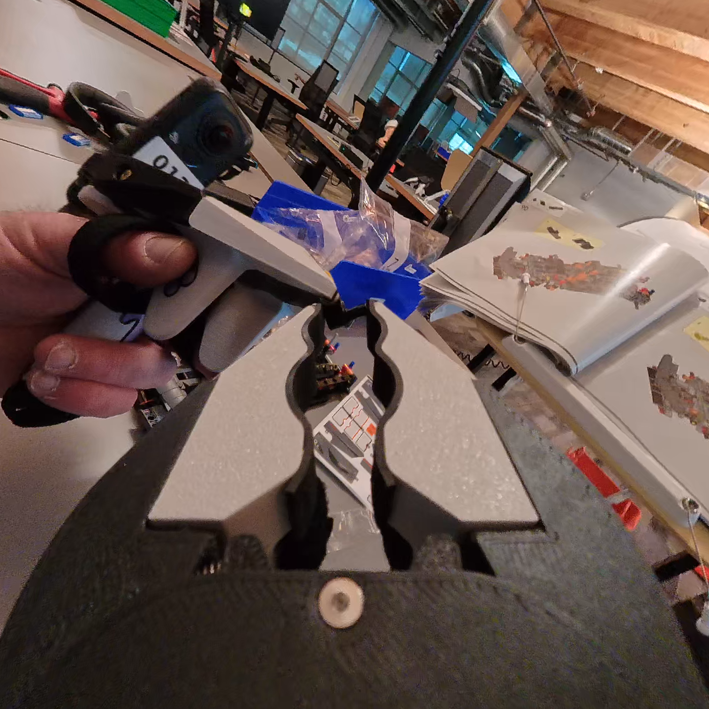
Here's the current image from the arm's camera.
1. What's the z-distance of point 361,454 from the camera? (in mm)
About 403 millimetres.
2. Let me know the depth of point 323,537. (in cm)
About 30.3 centimetres.
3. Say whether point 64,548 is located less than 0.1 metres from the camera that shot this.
Yep.
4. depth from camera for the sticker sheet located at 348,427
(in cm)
About 41.6 centimetres.
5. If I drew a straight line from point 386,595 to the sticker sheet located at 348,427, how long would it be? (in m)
About 0.367 metres.
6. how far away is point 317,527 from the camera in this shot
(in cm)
About 30.5 centimetres.
